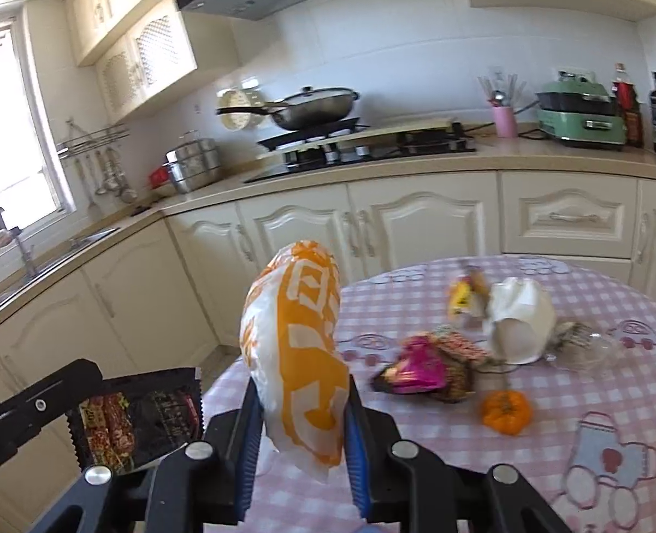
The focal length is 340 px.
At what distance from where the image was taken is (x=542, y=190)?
702 millimetres

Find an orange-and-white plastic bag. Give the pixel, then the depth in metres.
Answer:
[295,357], 0.103 metres

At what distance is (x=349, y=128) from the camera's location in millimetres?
1212

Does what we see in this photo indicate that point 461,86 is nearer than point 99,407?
No

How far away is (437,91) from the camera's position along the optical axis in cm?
117.3

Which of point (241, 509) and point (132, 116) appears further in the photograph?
point (132, 116)

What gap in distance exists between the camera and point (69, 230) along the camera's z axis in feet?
4.43

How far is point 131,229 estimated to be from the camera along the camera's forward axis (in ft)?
3.76

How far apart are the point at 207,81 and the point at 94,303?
1209mm

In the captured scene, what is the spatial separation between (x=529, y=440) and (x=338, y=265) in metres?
0.89

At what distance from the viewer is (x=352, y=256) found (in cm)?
103.1

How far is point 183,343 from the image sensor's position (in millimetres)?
1369

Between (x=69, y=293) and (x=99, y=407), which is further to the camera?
(x=69, y=293)

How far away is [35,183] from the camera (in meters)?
1.29

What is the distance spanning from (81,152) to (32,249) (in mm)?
617

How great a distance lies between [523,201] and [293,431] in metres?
0.85

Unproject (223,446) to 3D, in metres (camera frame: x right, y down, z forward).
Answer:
(-0.027, 0.047, 0.076)

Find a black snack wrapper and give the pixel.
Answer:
[141,420]

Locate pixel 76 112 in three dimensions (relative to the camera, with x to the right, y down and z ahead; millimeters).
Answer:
(-1334, -900, 1325)
